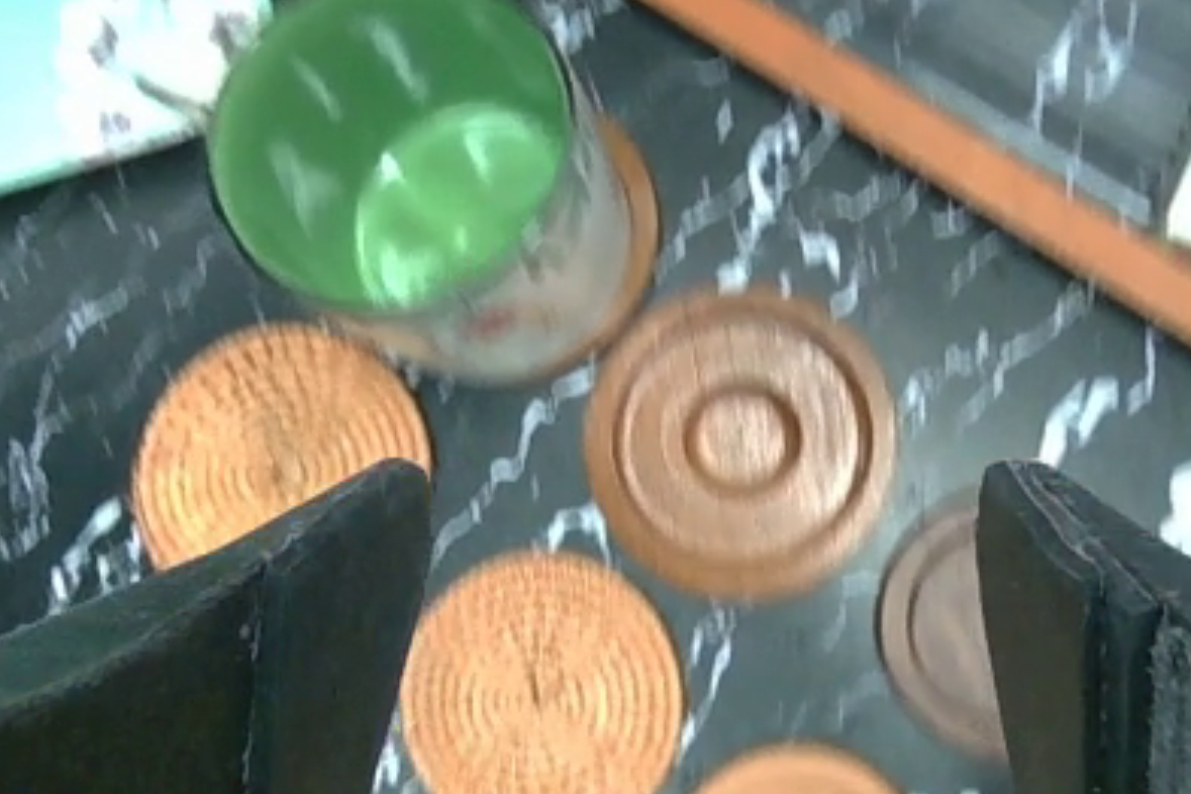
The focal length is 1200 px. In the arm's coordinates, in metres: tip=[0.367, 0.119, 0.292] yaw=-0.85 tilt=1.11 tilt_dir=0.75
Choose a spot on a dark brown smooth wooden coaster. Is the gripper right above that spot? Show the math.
Dark brown smooth wooden coaster: pixel (740, 440)
Spot straight below the gripper: (764, 570)
Error right in the image: about -0.009 m
Error up in the image: about 0.045 m
Image right, in the arm's axes = (cos(yaw), sin(yaw)) = (cos(-0.85), sin(-0.85)) = (0.660, -0.751)
Image up, in the arm's axes = (-sin(yaw), cos(yaw)) = (0.751, 0.660)
Move = error right * image right + error up * image up = -0.009 * (0.660, -0.751) + 0.045 * (0.751, 0.660) = (0.028, 0.036) m
New position = tip + move = (0.367, 0.119) + (0.028, 0.036) = (0.395, 0.155) m
Distance to move = sqrt(0.028^2 + 0.036^2) = 0.046 m
Lined up (within 0.02 m)? 0.046 >= 0.02, so no
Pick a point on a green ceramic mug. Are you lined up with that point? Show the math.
Green ceramic mug: pixel (416, 177)
Spot straight below the gripper: (764, 570)
Error right in the image: about -0.121 m
Error up in the image: about 0.136 m
Image right, in the arm's axes = (cos(yaw), sin(yaw)) = (cos(-0.85), sin(-0.85)) = (0.660, -0.751)
Image up, in the arm's axes = (-sin(yaw), cos(yaw)) = (0.751, 0.660)
Move = error right * image right + error up * image up = -0.121 * (0.660, -0.751) + 0.136 * (0.751, 0.660) = (0.022, 0.181) m
New position = tip + move = (0.367, 0.119) + (0.022, 0.181) = (0.389, 0.300) m
Distance to move = sqrt(0.022^2 + 0.181^2) = 0.182 m
Lined up (within 0.02 m)? 0.182 >= 0.02, so no
